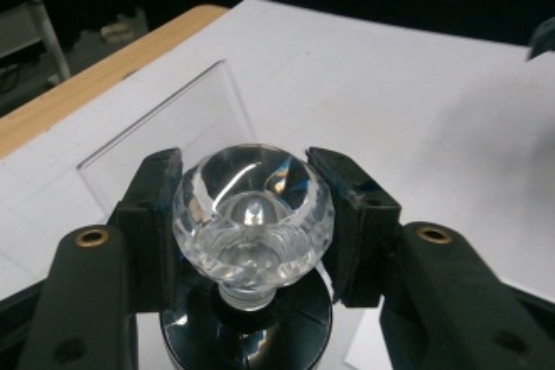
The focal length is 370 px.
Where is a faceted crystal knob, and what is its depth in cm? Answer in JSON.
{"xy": [253, 212], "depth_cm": 9.1}
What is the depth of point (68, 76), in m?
1.664
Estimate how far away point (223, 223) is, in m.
0.088
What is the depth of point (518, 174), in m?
0.301
